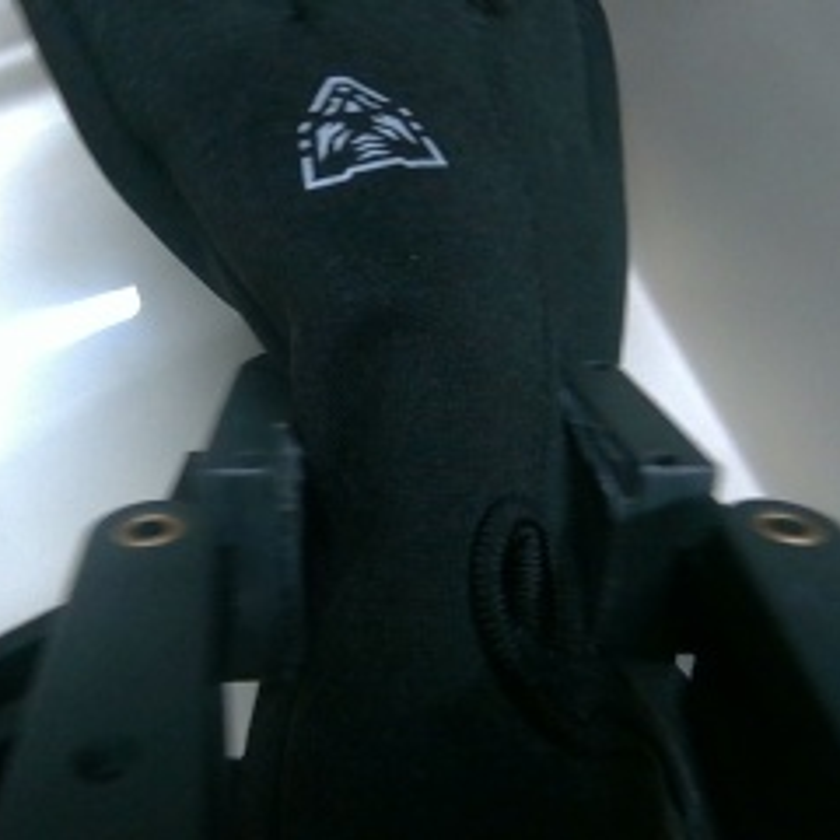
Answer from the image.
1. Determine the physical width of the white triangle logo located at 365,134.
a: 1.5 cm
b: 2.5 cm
a
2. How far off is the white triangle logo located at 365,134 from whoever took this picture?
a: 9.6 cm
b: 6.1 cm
a
